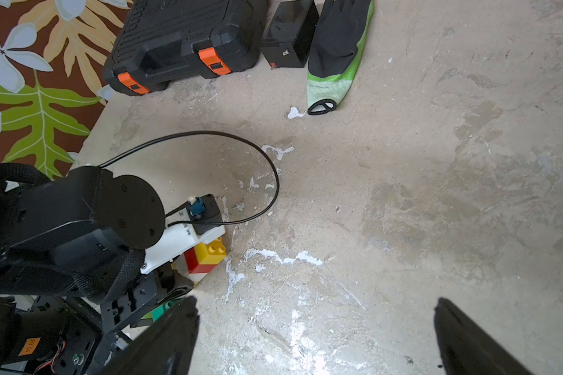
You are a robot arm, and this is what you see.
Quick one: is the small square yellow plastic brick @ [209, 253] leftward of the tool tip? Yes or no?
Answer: Yes
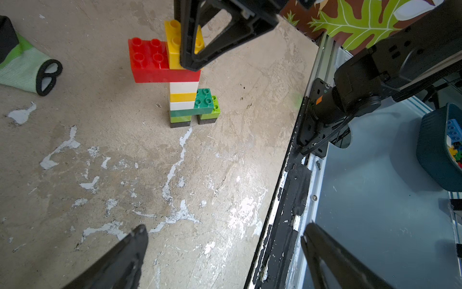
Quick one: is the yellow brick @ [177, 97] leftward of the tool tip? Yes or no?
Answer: Yes
